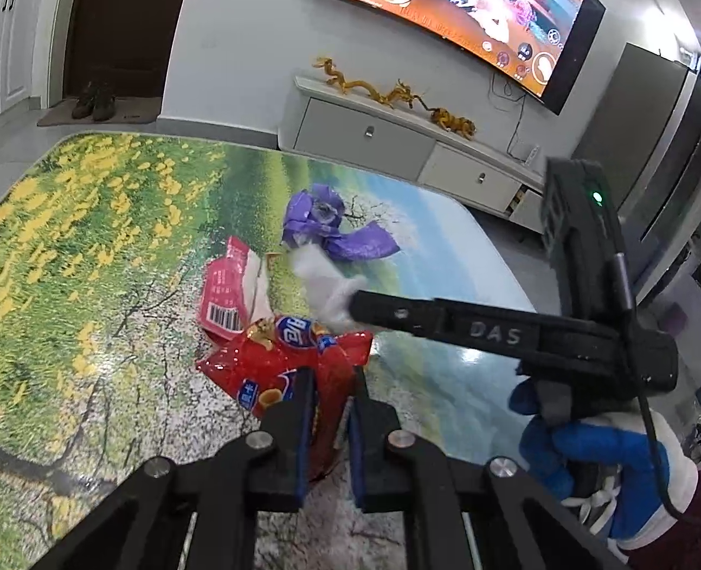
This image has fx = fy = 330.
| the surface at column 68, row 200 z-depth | 8.2 in. |
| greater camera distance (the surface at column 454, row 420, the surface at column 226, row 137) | The surface at column 226, row 137. |
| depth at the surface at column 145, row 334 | 6.4 in. |
